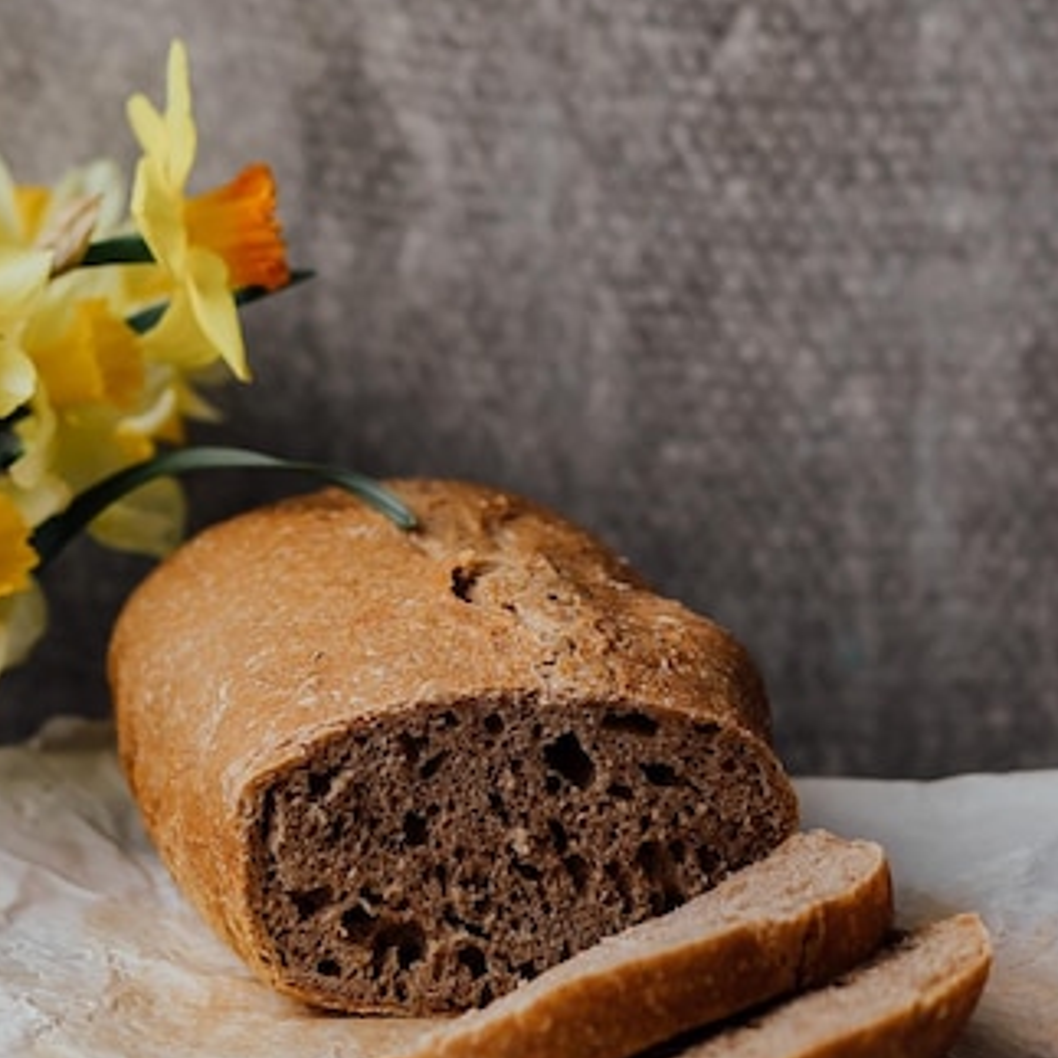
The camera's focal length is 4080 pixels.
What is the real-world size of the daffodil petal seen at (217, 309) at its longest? 3 centimeters
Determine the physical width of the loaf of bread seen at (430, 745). 11 centimeters
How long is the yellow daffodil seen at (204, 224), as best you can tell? 8 centimeters
